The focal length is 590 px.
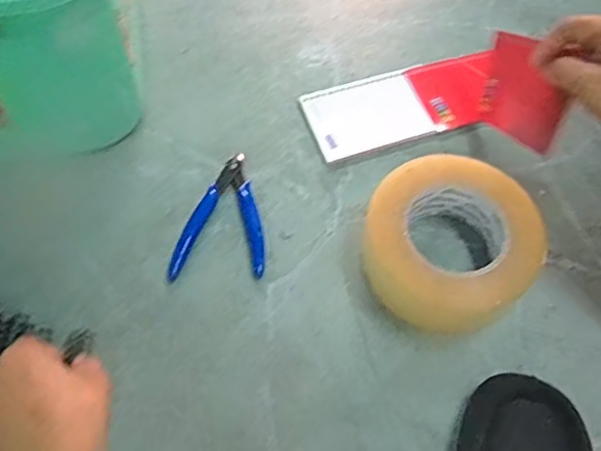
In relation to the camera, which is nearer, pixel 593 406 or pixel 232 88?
pixel 593 406

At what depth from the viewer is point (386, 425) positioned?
431mm

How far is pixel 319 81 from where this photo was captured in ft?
1.894

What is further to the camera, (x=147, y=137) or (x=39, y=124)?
(x=147, y=137)

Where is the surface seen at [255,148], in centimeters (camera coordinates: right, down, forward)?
(-4.1, -7.1, 53.9)

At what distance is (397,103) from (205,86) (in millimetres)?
188

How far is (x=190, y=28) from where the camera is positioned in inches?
24.12

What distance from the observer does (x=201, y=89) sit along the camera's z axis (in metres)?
0.571

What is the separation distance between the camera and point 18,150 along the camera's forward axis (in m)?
0.516

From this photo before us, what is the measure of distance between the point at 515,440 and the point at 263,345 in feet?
0.626

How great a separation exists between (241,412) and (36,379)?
0.142m

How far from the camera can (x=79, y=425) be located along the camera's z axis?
1.131ft

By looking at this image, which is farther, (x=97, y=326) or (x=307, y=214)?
(x=307, y=214)

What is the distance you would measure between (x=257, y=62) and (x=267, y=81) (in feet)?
0.090

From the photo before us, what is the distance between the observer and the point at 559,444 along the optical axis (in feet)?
1.324

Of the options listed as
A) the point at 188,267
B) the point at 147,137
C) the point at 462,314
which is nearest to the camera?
the point at 462,314

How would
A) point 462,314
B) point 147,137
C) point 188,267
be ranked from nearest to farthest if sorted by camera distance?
point 462,314 → point 188,267 → point 147,137

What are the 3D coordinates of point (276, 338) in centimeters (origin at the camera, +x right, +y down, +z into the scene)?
(-1.8, 8.6, 45.7)

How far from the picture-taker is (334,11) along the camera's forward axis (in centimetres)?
62.5

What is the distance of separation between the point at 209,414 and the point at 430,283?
0.184 metres

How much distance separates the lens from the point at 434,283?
43.2 centimetres

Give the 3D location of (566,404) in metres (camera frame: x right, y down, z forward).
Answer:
(0.186, 0.125, 0.412)

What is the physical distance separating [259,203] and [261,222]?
0.062 ft
